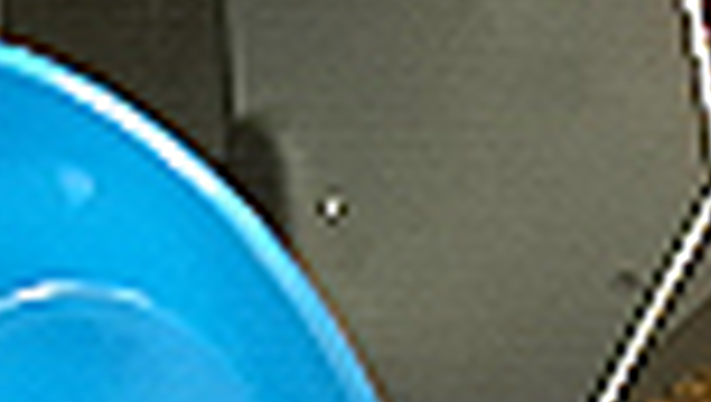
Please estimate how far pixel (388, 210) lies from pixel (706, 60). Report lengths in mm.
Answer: Around 156 mm
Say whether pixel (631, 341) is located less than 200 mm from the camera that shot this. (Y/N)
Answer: N
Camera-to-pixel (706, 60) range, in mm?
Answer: Around 406 mm
